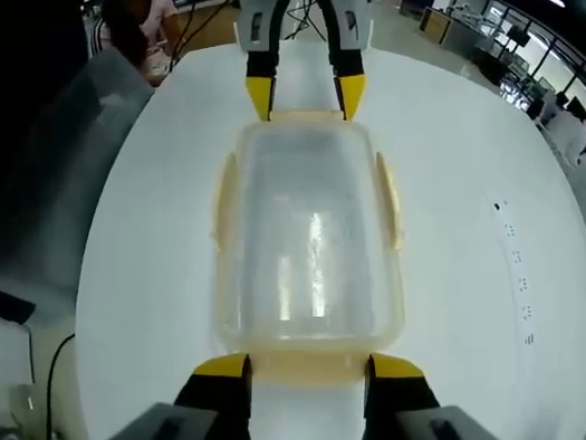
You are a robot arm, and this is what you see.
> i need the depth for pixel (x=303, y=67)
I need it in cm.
roughly 39.1 cm
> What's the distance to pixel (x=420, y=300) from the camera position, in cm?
roughly 20.0 cm
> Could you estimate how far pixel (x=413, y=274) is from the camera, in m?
roughly 0.213 m
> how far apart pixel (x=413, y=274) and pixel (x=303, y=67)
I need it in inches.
roughly 16.2 in
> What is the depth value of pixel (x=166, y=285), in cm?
roughly 20.3 cm
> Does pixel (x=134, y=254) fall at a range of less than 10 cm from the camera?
no
